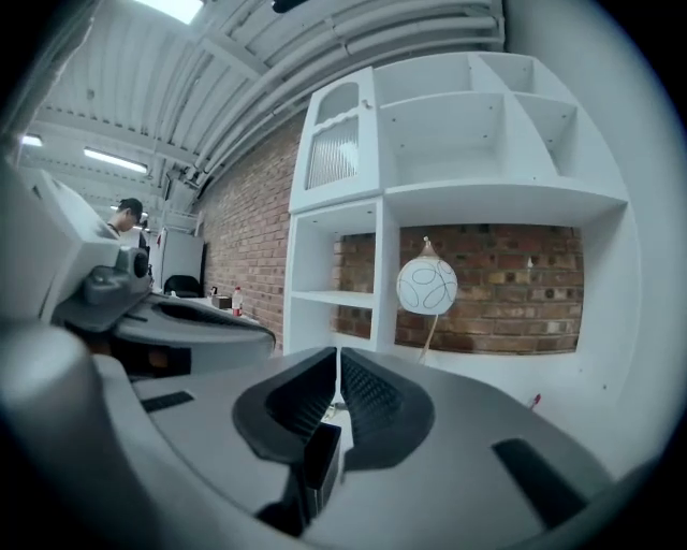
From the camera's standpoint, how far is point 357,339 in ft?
1.94

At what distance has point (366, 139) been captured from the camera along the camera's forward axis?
364 mm

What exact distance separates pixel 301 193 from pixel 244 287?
1057 mm

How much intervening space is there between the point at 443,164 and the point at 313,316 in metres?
0.74

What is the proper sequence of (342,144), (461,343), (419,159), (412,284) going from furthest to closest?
(419,159) → (461,343) → (342,144) → (412,284)

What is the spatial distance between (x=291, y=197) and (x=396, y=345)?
2.037 feet

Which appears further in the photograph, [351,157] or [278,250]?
[278,250]

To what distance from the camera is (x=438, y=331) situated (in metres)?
0.52

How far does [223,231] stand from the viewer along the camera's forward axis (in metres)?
1.54

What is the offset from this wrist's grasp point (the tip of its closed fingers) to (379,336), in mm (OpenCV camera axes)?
(91, 100, 236)

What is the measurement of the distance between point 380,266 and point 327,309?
36.9cm

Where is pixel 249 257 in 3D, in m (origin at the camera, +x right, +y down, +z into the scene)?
(-0.732, -0.091, 1.180)

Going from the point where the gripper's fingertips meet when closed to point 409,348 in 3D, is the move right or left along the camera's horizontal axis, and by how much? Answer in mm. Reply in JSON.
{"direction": "right", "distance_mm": 240}

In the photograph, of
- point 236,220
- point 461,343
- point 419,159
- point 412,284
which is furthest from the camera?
point 236,220

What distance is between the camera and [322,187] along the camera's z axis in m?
0.42

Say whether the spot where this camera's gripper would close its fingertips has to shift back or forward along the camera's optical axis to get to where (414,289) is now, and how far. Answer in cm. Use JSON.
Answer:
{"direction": "forward", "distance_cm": 19.3}

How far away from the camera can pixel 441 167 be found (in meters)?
0.49

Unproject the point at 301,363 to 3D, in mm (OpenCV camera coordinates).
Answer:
(-23, 54, 82)

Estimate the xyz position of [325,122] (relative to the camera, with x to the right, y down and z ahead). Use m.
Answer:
(-0.056, -0.512, 0.453)

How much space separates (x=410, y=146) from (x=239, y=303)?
4.178 feet

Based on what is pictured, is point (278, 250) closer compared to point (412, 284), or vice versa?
point (412, 284)

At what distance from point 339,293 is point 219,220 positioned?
6.543ft

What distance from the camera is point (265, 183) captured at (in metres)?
1.18

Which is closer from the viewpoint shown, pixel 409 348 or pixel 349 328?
pixel 409 348

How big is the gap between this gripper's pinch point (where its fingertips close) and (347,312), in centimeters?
62.2

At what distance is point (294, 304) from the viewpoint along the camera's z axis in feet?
1.58

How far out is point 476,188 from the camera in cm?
26.2
